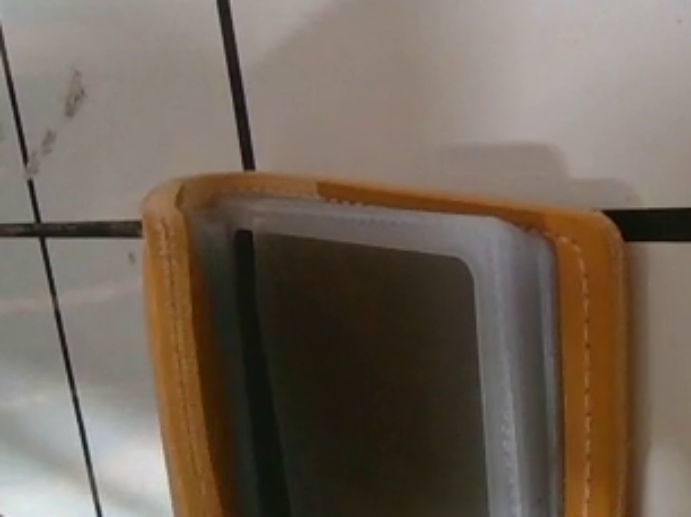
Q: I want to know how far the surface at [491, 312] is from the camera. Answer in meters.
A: 0.114 meters.
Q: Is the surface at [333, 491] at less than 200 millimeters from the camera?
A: yes
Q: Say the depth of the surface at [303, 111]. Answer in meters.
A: Looks like 0.147 meters.
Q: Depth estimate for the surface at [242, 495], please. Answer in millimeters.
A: The camera is 161 millimeters from the surface at [242, 495].
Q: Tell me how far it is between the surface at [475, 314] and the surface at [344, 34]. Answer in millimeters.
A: Just about 47 millimeters.
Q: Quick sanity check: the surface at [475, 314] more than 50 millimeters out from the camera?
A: yes
